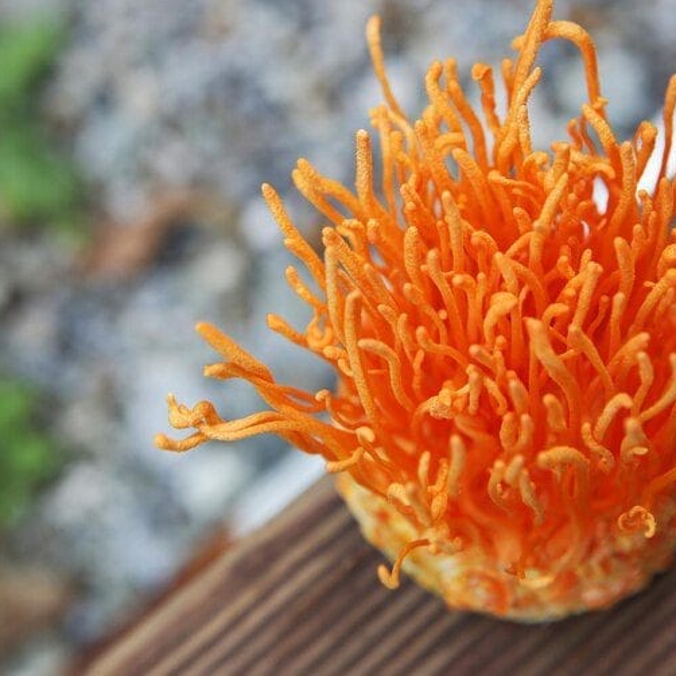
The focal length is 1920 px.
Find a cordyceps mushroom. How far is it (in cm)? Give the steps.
Position in the image: (517, 340)
Edges: (485, 609), (550, 0)
Apparent span = √((550 - 485)² + (609 - 0)²) = 612 px
Physical span ≈ 8.4 cm
Depth = focal length · physical span / apparent span = 1920 · 8.4 / 612 = 26.4 cm
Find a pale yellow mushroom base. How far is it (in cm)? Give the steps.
Position in the image: (535, 587)
Edges: (376, 547), (672, 558)
Apparent span = √((672 - 376)² + (558 - 547)²) = 296 px
Physical span ≈ 4.4 cm
Depth = focal length · physical span / apparent span = 1920 · 4.4 / 296 = 28.5 cm
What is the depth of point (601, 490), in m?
0.27
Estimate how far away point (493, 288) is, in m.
0.26
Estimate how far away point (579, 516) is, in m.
0.27
